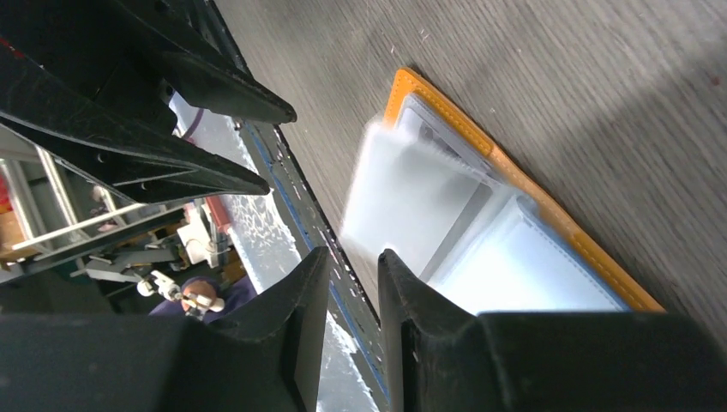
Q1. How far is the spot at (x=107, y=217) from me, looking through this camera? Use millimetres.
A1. Approximately 3389 millimetres.

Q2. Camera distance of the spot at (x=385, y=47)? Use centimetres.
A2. Its depth is about 17.7 centimetres.

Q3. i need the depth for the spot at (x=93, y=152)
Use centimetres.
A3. The camera is 17.4 centimetres from the spot at (x=93, y=152).

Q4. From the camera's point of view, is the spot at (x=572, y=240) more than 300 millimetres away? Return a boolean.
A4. false

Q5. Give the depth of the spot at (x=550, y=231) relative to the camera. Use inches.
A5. It's 5.1 inches away.

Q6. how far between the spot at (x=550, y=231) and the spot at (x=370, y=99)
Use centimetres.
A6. About 11.8 centimetres.

